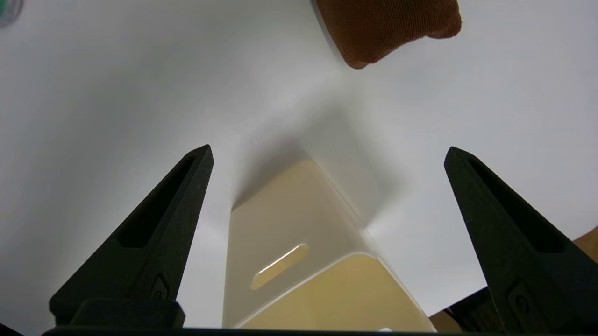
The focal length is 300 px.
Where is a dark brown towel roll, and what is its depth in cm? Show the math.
Position in the image: (372, 26)
Endpoints: (330, 34), (455, 34)
Size in pixels = 455 - 330 = 125 px
Real size ≈ 7.8 cm
Depth = focal length × real size / size in pixels = 300 × 7.8 / 125 = 18.7 cm
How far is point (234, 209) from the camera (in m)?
0.269
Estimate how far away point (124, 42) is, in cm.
19.8
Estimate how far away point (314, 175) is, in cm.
24.1
